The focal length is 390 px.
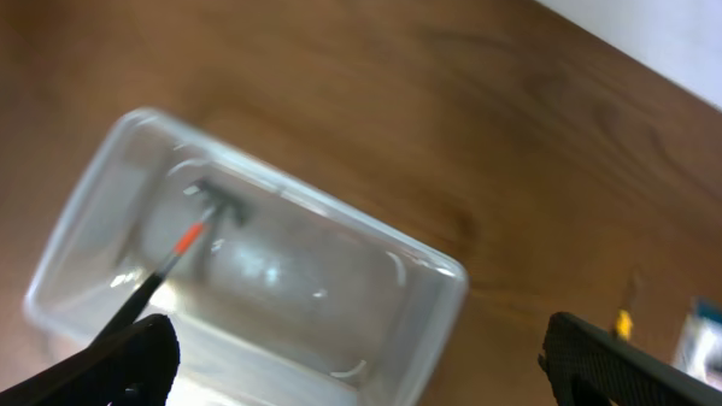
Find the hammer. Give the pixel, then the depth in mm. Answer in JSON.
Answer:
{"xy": [191, 237], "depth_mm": 405}

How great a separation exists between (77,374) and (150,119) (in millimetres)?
398

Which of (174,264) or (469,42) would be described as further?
(469,42)

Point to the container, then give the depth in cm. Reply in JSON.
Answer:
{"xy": [420, 324], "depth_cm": 43.7}

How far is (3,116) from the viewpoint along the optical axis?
38.3 cm

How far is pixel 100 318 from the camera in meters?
0.391

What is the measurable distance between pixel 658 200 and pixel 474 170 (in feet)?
0.785

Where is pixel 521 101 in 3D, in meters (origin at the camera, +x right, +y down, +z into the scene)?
(0.187, -0.119, 0.460)

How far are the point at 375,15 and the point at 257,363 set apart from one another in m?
0.403

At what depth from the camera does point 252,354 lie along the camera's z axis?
1.349 feet

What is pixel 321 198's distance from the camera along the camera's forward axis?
425mm

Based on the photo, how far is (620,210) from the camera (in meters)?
0.474

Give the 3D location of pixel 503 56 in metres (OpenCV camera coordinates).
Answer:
(0.166, -0.172, 0.458)

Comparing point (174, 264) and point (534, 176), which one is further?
point (534, 176)

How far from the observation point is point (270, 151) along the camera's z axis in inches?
16.50

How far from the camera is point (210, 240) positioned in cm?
40.8

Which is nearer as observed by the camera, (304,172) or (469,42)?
(304,172)

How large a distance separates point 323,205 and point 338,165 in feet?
0.152

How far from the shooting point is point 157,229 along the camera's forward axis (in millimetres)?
401
